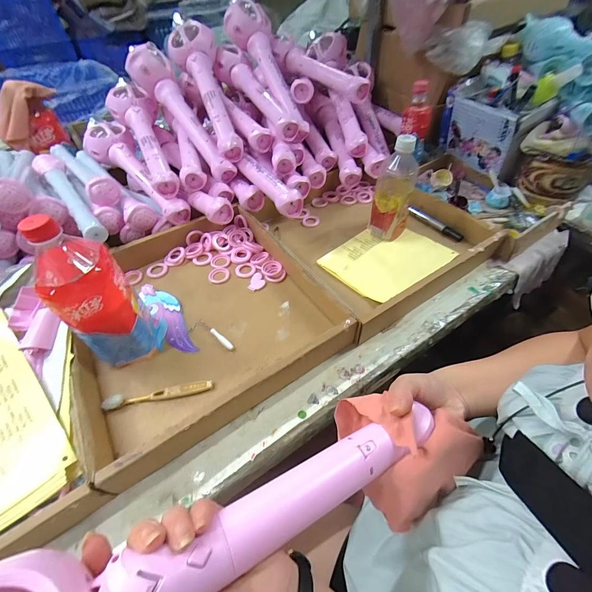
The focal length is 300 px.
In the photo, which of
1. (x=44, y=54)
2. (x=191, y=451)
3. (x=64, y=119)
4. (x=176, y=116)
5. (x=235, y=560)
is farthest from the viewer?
(x=44, y=54)

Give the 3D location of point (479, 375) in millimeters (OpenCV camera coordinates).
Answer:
(207, 90, 337)

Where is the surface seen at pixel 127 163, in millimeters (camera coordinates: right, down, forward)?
(-355, -280, 639)

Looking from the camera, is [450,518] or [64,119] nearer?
[450,518]

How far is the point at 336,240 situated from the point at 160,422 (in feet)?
1.429

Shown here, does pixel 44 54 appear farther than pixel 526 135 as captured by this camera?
Yes

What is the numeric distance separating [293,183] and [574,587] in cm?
59.4

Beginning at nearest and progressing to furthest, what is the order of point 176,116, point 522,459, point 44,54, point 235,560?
point 235,560, point 522,459, point 176,116, point 44,54

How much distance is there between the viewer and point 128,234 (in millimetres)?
579

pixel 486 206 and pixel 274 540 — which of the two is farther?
pixel 486 206

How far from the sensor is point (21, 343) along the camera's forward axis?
1.353 feet

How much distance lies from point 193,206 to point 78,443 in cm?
42.9

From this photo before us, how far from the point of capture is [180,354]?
0.445m

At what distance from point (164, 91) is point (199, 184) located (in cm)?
23.0

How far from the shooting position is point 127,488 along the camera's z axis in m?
0.346

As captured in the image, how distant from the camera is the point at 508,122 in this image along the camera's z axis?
583mm

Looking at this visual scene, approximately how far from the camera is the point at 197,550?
0.587 ft

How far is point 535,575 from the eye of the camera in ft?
0.573

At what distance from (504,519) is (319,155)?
0.667 m

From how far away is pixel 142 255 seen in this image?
560 mm

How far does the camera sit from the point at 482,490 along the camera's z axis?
0.241 metres

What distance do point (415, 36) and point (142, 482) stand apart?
0.909 metres

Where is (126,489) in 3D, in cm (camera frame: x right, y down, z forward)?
(-19.1, 21.8, 34.6)
